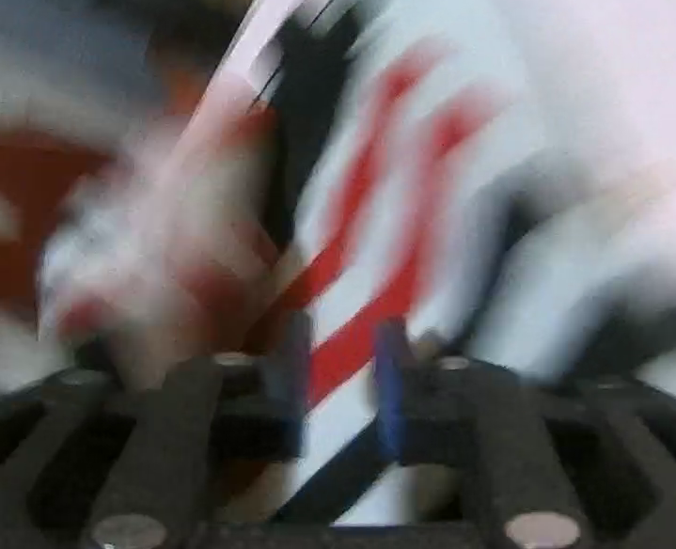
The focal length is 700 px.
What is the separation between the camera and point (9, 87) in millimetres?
1598

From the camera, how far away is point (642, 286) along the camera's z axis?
5.11 inches

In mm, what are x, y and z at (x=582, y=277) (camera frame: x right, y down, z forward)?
(52, 2, 143)

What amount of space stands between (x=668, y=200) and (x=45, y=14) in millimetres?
1578

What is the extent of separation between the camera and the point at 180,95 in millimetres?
1136

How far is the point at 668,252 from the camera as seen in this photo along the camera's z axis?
127 mm

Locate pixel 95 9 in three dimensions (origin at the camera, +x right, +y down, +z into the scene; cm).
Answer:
(-55.2, -58.2, 143.4)

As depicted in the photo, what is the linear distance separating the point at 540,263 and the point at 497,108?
4.8cm

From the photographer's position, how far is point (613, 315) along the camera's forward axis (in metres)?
0.13

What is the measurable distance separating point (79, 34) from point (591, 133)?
60.94 inches

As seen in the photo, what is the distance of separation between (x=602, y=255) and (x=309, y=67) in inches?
7.27

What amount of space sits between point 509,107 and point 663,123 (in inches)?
1.96

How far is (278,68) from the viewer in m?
0.32

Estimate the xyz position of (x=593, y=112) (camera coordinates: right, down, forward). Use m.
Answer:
(0.059, -0.036, 0.150)

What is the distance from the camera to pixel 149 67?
5.082 ft

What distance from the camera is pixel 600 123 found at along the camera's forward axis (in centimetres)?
14.8

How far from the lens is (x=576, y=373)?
0.14 m
